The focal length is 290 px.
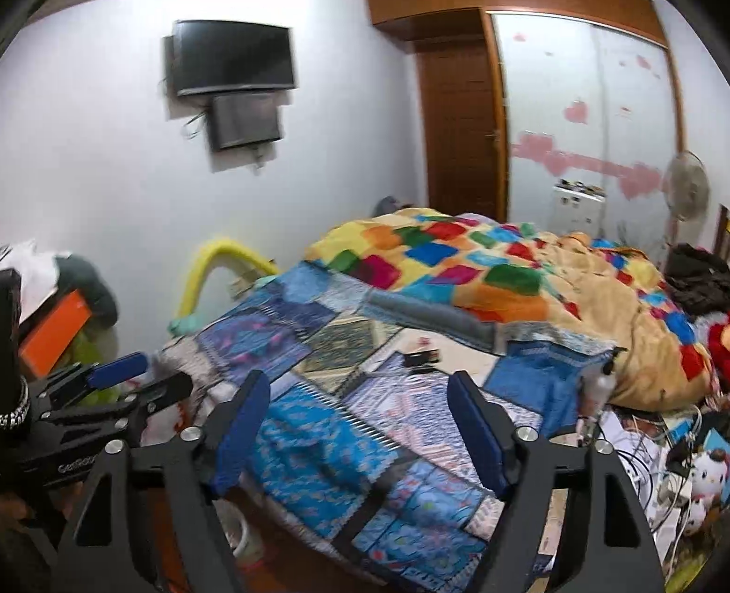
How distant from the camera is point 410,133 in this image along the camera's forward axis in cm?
259.8

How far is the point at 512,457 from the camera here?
0.07 meters

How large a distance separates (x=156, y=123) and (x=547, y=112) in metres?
2.32

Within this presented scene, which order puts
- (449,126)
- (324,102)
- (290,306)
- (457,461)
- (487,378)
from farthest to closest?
(449,126) > (324,102) > (290,306) > (487,378) > (457,461)

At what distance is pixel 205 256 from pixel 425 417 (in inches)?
46.94

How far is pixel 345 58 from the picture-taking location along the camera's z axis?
1.60 meters

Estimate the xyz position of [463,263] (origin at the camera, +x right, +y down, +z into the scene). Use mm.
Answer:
(299, -101, 842)

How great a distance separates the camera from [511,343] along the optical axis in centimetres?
57.5

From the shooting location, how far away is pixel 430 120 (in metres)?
2.50

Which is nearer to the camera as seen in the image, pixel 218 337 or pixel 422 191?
pixel 218 337

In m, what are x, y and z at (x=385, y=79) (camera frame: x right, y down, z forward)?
(0.201, -1.943, 2.043)

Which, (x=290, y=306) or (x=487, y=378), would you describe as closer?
(x=487, y=378)

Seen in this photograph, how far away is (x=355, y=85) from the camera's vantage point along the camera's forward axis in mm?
1768

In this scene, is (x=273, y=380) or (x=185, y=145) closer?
(x=273, y=380)

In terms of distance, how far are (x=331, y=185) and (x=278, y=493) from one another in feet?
6.01

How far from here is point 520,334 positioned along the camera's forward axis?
22.01 inches

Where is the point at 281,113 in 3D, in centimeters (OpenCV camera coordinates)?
(-46.5, -104.7, 136.1)

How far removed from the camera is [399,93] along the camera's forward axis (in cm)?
226.5

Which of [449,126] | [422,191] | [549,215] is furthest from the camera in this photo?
[422,191]

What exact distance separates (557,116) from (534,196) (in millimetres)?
661

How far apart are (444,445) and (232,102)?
1.50 metres

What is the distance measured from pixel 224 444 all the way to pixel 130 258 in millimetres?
1272

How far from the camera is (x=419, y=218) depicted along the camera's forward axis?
3.958 ft
